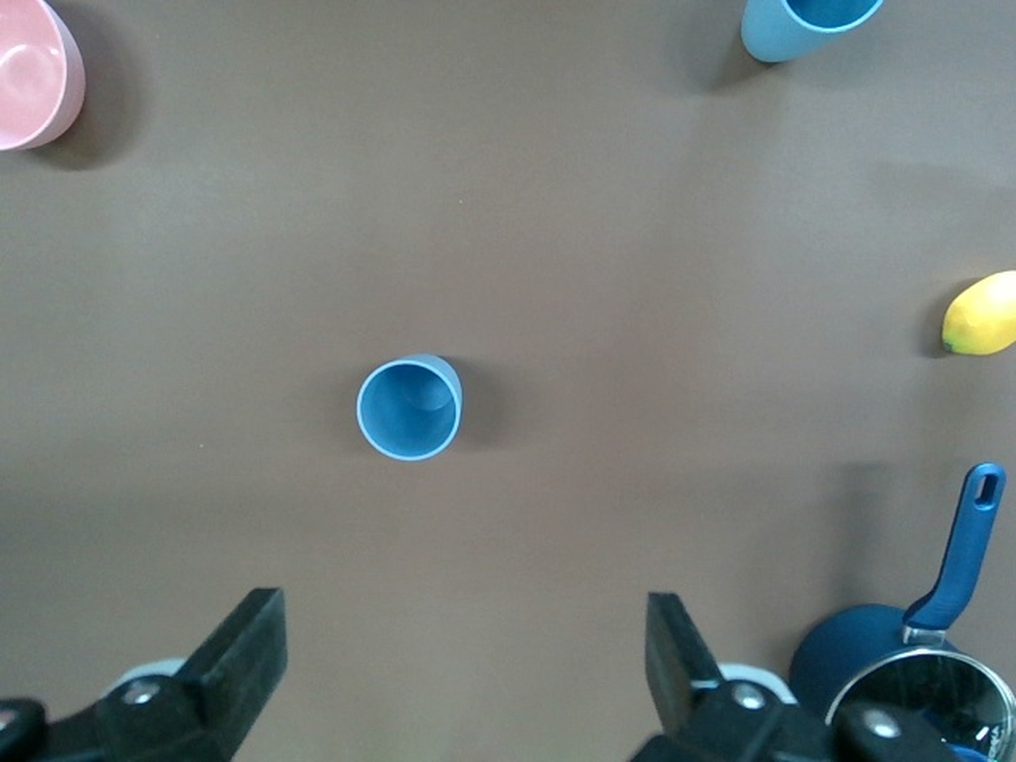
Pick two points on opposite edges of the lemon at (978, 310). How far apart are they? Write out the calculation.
Actual size ≈ 6.2 cm
Endpoints: (978, 281), (978, 354)
Size in pixels = 354 − 281 = 73 px
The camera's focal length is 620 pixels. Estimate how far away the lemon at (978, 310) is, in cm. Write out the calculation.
Distance = focal length × actual size / size in pixels = 620 × 6.2 / 73 = 52.7 cm
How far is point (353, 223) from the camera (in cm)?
54.0
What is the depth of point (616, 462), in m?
0.579
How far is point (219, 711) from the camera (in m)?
0.116
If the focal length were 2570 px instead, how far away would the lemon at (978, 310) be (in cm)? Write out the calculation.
Distance = focal length × actual size / size in pixels = 2570 × 6.2 / 73 = 218.3 cm
